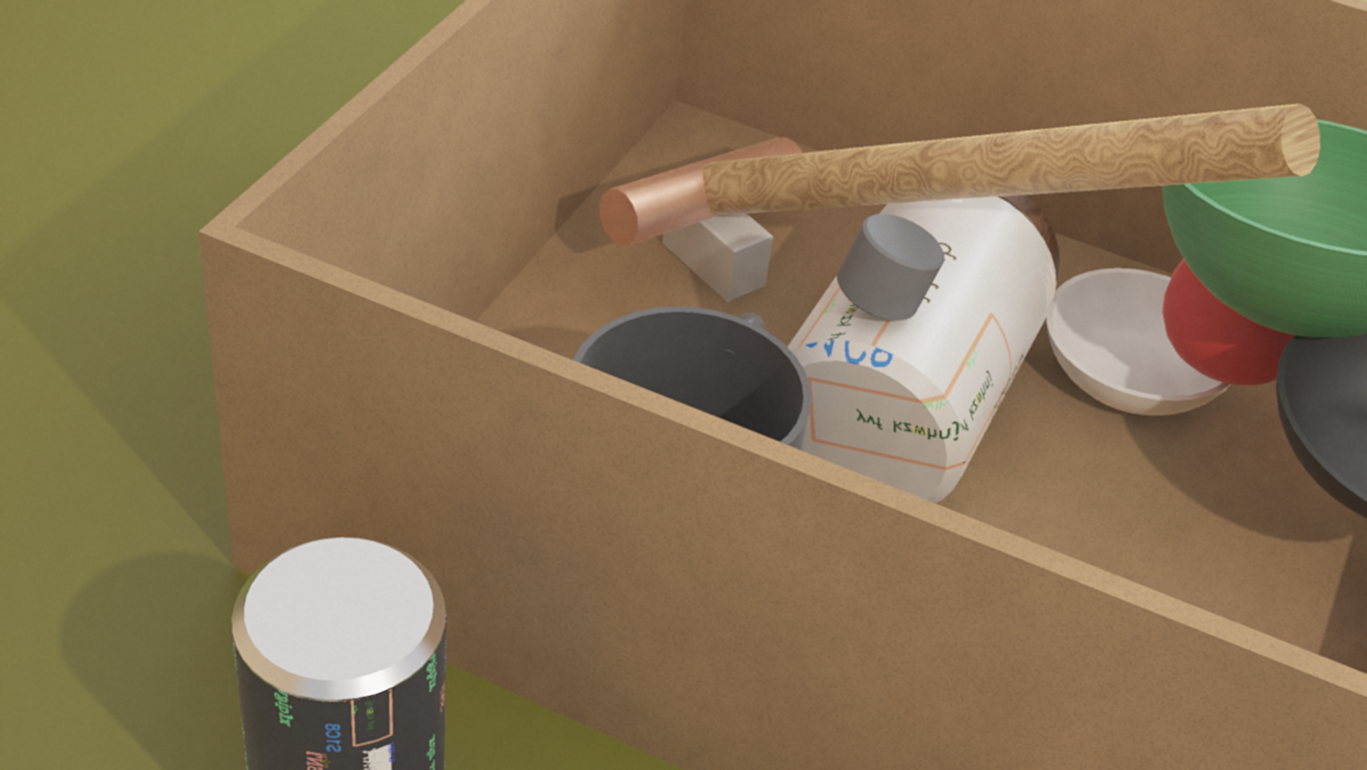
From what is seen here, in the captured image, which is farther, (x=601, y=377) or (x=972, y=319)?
(x=972, y=319)

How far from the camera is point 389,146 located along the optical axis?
729 millimetres

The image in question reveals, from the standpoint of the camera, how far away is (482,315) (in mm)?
878

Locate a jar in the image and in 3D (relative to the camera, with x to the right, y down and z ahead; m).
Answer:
(936,358), at (0.102, -0.011, 0.755)

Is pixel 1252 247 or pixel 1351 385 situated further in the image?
pixel 1351 385

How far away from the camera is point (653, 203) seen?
856mm

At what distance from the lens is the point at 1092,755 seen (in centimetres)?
60.1

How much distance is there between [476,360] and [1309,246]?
313mm

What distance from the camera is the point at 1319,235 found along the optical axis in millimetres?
805

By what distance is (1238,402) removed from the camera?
34.70 inches

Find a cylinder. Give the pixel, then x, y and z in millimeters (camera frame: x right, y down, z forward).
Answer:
(890, 267), at (81, -46, 738)

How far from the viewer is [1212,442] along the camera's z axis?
85.9cm

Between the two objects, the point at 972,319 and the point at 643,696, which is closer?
the point at 643,696

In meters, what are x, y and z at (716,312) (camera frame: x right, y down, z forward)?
(0.013, -0.029, 0.739)

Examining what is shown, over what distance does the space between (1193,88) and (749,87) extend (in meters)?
0.234

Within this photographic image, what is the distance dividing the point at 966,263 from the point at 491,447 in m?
0.252

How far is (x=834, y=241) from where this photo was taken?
94.3 cm

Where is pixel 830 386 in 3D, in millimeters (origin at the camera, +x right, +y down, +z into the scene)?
(60, 1, 764)

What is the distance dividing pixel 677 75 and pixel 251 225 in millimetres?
400
